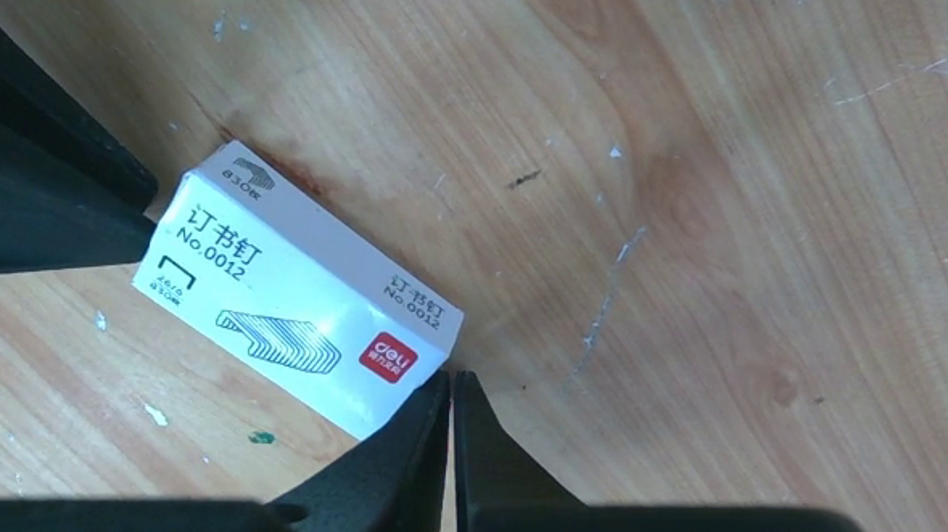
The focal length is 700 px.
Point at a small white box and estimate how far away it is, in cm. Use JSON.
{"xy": [259, 269], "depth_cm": 12.1}
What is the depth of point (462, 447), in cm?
9.9
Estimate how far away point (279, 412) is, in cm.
15.9
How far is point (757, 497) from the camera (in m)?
0.16
